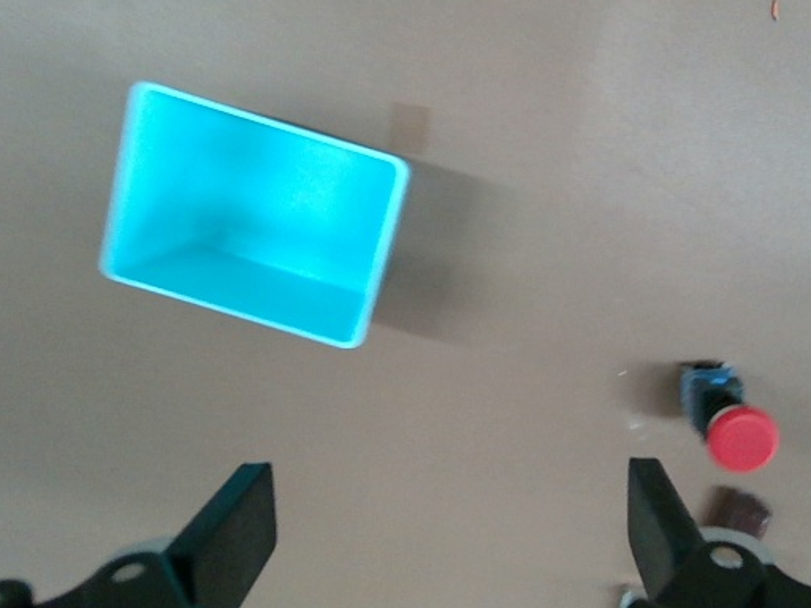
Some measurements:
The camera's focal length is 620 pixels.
To be in line with the red button at (743, 434), the fingertips should slide 0.146 m right.
Relative to the camera, the red button at (743, 434) sits at a depth of 0.330 m.
